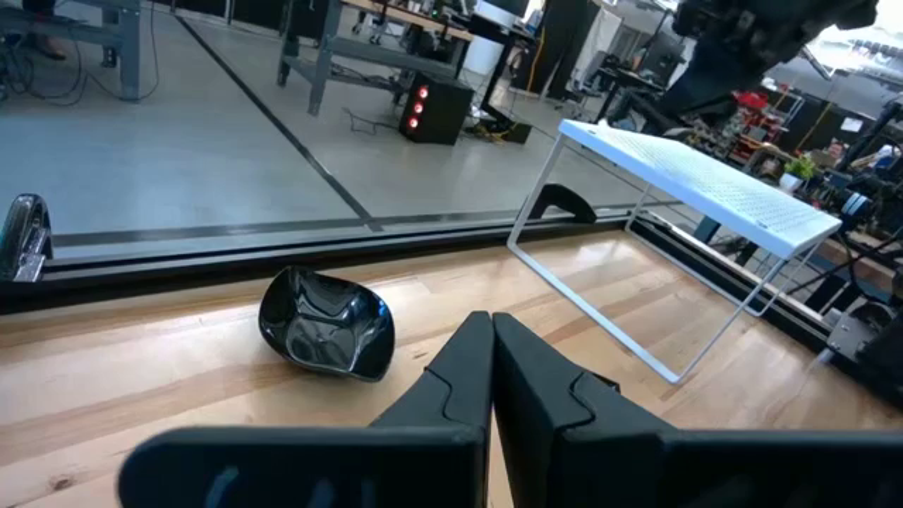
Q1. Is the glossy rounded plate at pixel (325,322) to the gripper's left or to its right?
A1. Looks like left.

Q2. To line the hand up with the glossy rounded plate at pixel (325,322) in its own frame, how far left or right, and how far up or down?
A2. The gripper should go 9.5 cm left and 8.6 cm down.

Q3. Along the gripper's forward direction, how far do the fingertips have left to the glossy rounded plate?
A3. 16.9 cm ahead.

